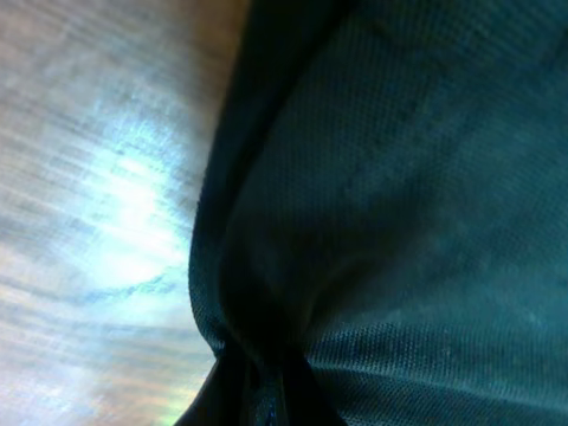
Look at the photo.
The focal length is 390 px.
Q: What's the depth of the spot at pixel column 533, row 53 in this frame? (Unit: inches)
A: 2.3
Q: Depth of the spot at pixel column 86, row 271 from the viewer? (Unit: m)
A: 0.088
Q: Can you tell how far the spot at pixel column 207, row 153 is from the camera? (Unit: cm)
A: 6.8
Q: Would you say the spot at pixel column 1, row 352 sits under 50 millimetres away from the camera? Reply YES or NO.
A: NO
